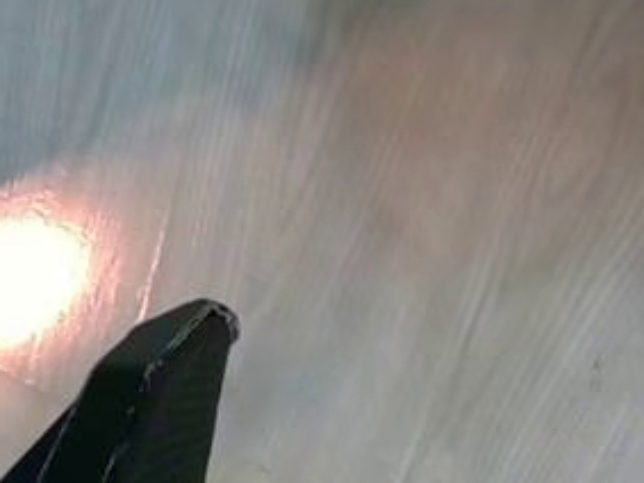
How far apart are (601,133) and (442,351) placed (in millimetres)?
152

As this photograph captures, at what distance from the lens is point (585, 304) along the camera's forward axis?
468 mm

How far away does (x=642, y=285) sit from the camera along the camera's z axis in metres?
0.452

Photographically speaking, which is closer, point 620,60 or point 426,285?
point 620,60

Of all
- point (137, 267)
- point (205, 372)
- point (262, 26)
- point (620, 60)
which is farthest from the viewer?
point (137, 267)

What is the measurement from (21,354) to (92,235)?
0.112 metres

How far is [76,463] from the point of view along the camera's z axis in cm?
8.1

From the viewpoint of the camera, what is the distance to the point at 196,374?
0.103 m

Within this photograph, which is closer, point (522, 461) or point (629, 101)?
point (629, 101)

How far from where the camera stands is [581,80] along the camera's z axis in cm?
42.7

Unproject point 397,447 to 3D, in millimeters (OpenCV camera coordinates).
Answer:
(44, 118, 547)

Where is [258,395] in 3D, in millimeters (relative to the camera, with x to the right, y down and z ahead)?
(-37, 91, 573)

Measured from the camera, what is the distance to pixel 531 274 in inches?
18.66

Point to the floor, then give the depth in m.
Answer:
(449, 197), 0.476 m

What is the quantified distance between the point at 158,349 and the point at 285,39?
15.81 inches

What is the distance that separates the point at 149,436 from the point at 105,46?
0.467 metres

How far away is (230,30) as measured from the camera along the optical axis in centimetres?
49.0

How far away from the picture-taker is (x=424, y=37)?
450mm
